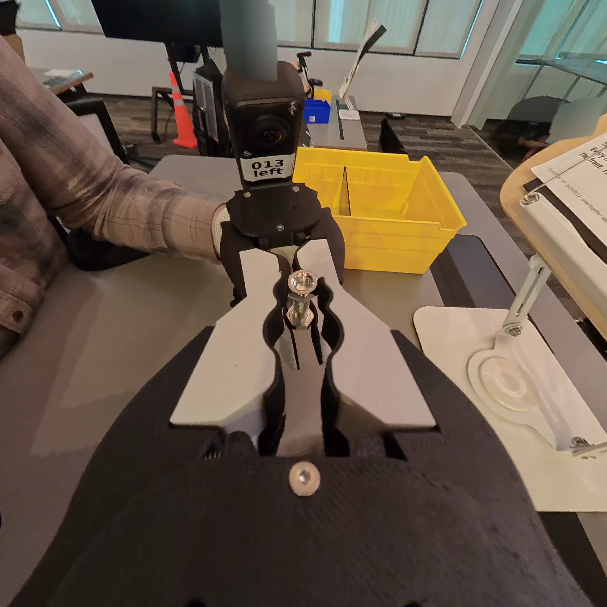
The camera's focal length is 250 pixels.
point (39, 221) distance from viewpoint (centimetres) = 29.6
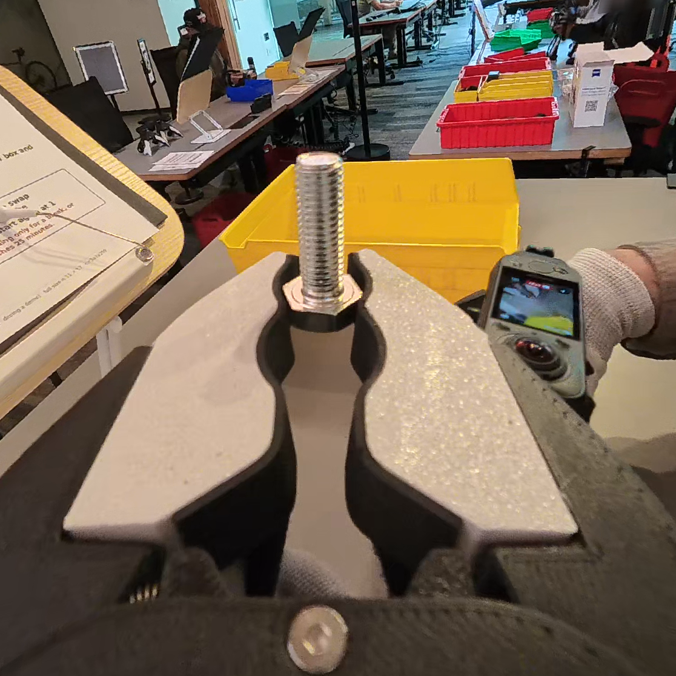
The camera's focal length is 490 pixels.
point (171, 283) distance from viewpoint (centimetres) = 65.5
